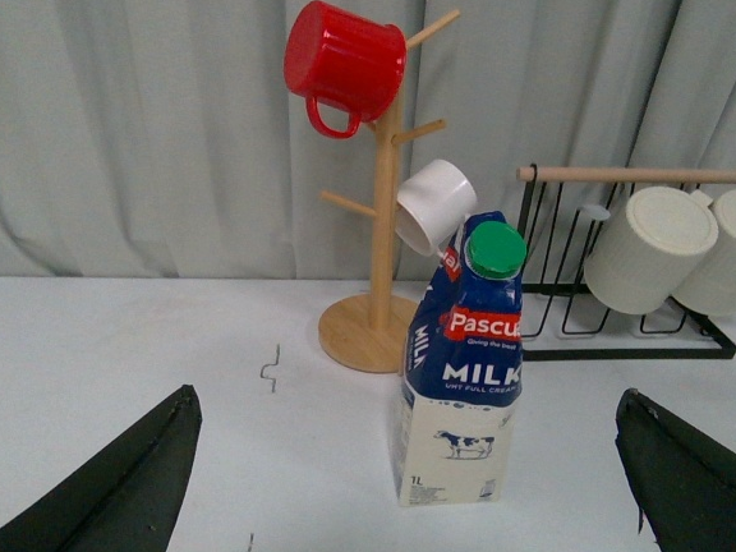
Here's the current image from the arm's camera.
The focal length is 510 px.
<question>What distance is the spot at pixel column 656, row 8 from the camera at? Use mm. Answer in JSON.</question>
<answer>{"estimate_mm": 470}</answer>
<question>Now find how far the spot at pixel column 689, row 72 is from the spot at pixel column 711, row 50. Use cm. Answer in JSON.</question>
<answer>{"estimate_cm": 2.2}</answer>
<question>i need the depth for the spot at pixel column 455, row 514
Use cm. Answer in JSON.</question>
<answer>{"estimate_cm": 36.2}</answer>
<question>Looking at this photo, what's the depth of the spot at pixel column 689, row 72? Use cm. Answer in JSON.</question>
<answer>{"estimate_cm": 48.4}</answer>
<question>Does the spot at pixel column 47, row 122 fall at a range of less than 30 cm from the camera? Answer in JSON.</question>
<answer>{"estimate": false}</answer>
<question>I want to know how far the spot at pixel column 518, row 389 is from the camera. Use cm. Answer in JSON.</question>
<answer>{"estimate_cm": 29.9}</answer>
